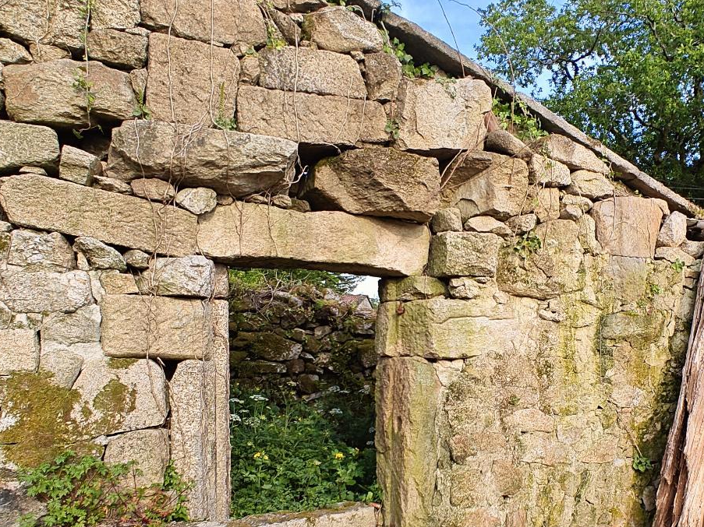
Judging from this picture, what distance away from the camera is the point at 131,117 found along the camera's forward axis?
3151mm

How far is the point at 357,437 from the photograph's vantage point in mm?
4586

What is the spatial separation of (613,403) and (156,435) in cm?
290

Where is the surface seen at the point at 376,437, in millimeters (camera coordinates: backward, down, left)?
(-3713, 1204, -188)

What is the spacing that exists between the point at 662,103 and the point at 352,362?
7.40 meters

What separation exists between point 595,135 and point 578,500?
870 centimetres

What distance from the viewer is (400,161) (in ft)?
10.7

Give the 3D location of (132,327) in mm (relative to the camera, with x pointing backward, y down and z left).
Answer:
(-3030, 351, 1054)

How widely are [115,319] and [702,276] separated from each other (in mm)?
3736

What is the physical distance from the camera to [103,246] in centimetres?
306

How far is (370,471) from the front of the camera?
165 inches

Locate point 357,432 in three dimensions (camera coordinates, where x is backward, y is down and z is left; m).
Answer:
(-4.64, 1.45, -0.07)

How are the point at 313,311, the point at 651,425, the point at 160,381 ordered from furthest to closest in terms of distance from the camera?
the point at 313,311 > the point at 651,425 > the point at 160,381

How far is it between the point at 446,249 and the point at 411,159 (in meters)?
0.56

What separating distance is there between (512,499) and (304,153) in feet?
8.23

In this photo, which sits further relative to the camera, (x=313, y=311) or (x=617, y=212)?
(x=313, y=311)

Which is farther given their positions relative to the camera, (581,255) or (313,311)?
(313,311)

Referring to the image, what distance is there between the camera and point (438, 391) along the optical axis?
3332 millimetres

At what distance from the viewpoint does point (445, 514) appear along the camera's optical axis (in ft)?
10.7

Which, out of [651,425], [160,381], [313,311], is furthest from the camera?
[313,311]

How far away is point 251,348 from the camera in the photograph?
219 inches

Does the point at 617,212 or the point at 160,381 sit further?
the point at 617,212

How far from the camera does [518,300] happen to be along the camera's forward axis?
3515 millimetres
